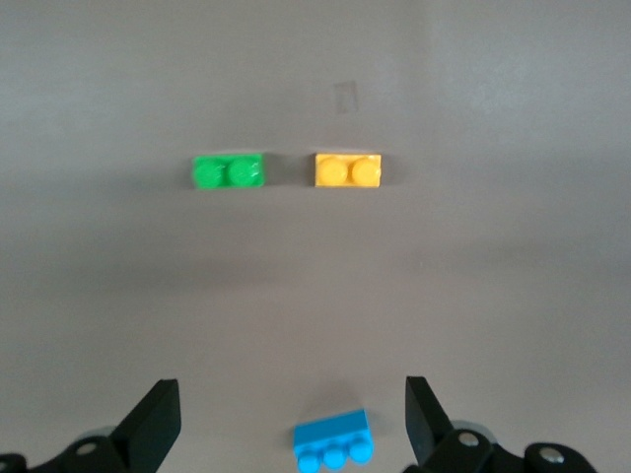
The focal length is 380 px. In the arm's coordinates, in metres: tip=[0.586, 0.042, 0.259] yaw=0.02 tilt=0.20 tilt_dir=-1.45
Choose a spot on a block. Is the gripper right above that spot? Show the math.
Block: at (327, 440)
Where the gripper would land: (303, 228)
Offset right in the picture ~ 0.021 m
Offset up in the picture ~ -0.255 m
Picture right, in the arm's axes = (cos(yaw), sin(yaw)) = (cos(0.02), sin(0.02)) = (1.000, 0.020)
Picture up, in the arm's axes = (-sin(yaw), cos(yaw)) = (-0.020, 1.000)
Move = offset right * picture right + offset up * picture up = 0.021 * (1.000, 0.020) + (-0.255) * (-0.020, 1.000) = (0.026, -0.255) m
New position = tip + move = (0.586, 0.042) + (0.026, -0.255) = (0.612, -0.213) m
Length of the move = sqrt(0.026**2 + (-0.255)**2) = 0.256 m
Lined up (within 0.02 m)? 0.256 >= 0.02, so no
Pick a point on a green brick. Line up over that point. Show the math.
Green brick: at (227, 169)
Where the gripper would land: (303, 228)
Offset right in the picture ~ -0.069 m
Offset up in the picture ~ 0.070 m
Picture right, in the arm's axes = (cos(yaw), sin(yaw)) = (cos(0.02), sin(0.02)) = (1.000, 0.020)
Picture up, in the arm's axes = (-sin(yaw), cos(yaw)) = (-0.020, 1.000)
Move = offset right * picture right + offset up * picture up = -0.069 * (1.000, 0.020) + 0.070 * (-0.020, 1.000) = (-0.070, 0.069) m
New position = tip + move = (0.586, 0.042) + (-0.070, 0.069) = (0.516, 0.111) m
Length of the move = sqrt((-0.070)**2 + 0.069**2) = 0.098 m
Lined up already (within 0.02 m)? 0.098 >= 0.02, so no
